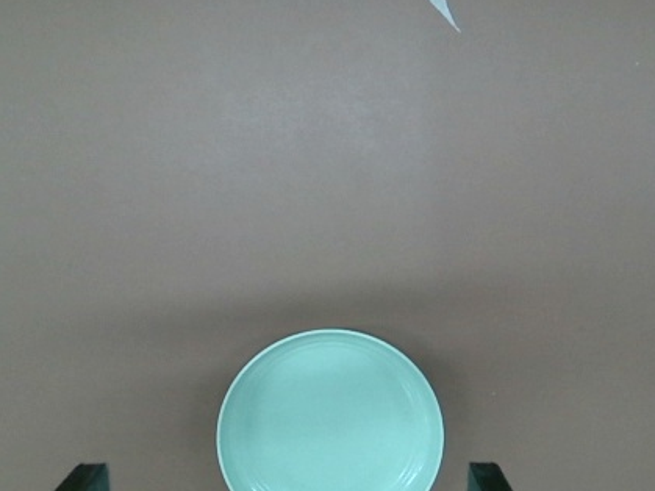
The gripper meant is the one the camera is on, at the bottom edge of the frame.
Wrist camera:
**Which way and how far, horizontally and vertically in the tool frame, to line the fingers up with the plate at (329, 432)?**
10 mm right, then 136 mm down.

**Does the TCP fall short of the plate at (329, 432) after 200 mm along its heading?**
Yep.

